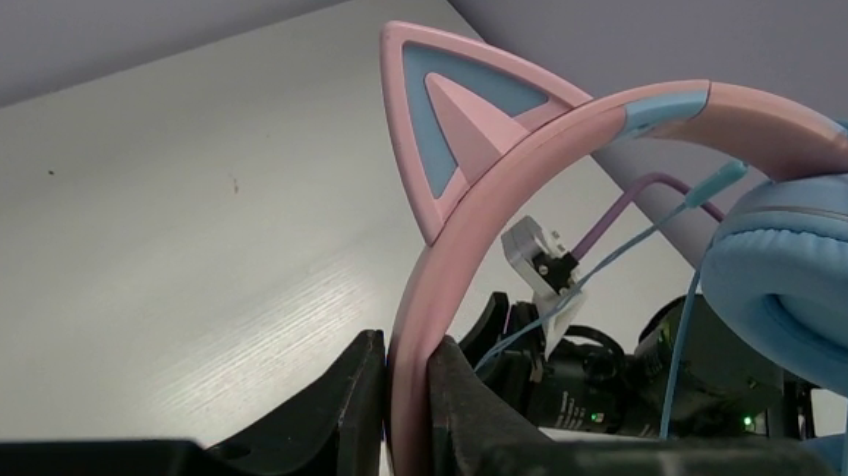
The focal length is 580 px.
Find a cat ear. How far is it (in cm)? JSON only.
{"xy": [465, 100], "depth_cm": 13.8}
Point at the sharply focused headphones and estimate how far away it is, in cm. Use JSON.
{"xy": [485, 125], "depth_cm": 13.7}
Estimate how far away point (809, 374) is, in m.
0.171
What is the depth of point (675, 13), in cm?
65.8
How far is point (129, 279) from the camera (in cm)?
53.6
